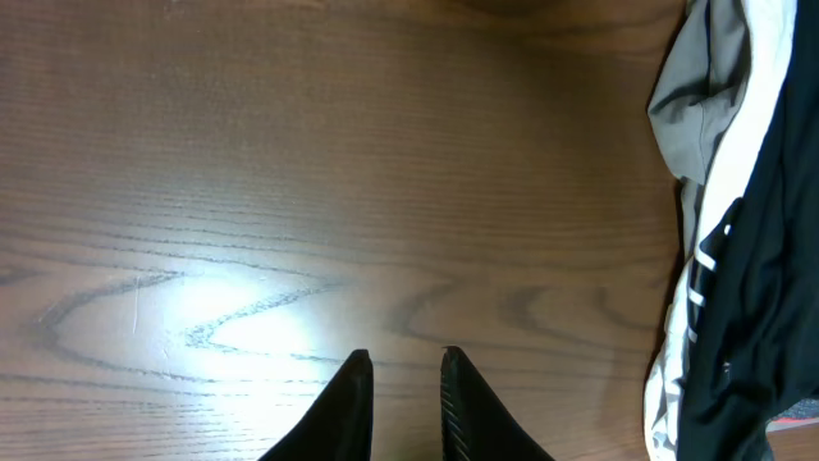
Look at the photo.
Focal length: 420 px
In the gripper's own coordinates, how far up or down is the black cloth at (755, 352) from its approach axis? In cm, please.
Down 15.6 centimetres.

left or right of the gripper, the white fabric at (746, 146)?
Right.

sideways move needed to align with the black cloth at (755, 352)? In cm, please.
Right 27.9 centimetres.

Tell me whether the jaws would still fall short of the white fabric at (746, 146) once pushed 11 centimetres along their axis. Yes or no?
Yes.

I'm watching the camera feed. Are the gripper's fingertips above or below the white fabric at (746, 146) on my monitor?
Below.

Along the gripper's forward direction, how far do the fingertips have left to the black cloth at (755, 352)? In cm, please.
18.9 centimetres.

